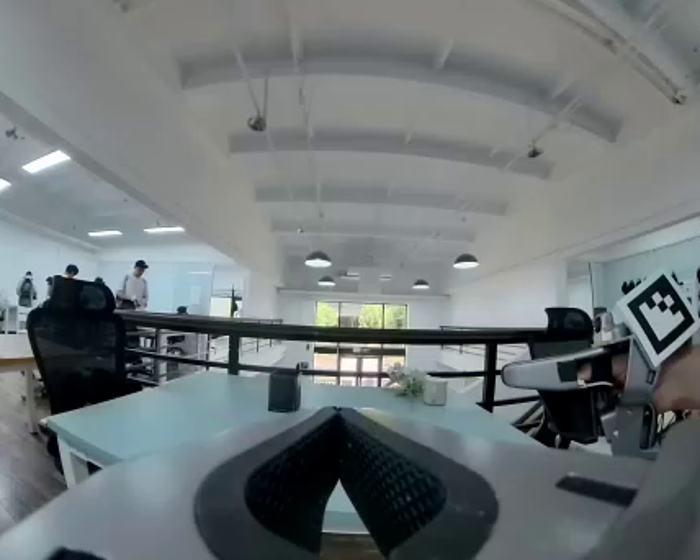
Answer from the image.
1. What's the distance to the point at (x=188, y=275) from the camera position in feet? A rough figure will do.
About 17 feet
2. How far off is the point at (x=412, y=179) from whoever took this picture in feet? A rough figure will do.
About 16 feet
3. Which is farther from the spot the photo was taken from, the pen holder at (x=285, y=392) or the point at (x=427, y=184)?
The point at (x=427, y=184)
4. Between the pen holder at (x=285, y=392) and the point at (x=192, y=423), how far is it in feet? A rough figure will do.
About 1 foot
